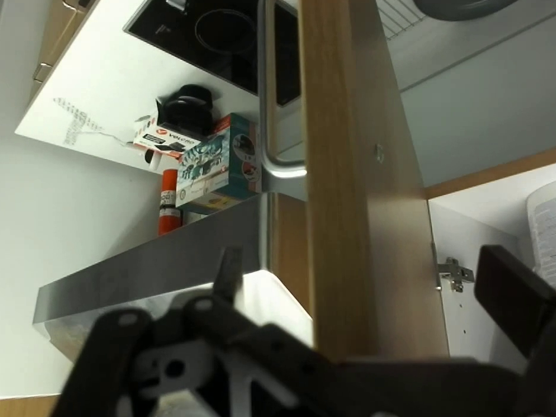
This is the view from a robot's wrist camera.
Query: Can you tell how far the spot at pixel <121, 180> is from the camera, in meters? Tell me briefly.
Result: Roughly 1.74m.
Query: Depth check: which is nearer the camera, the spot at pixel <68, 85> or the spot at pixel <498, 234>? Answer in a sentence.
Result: The closer one is the spot at pixel <498, 234>.
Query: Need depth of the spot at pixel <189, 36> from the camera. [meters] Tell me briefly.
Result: Estimated at 1.02m.
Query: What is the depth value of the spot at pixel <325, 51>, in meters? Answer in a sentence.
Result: It's about 0.15m away.
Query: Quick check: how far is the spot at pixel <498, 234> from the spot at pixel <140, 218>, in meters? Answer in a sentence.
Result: I'd say 1.42m.
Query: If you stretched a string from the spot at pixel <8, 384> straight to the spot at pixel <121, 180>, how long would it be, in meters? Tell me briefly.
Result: Straight line: 0.80m.
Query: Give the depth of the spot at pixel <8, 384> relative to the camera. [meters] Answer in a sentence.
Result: The spot at pixel <8, 384> sits about 1.35m away.
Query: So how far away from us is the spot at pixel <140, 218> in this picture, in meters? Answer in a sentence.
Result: The camera is 1.76m from the spot at pixel <140, 218>.
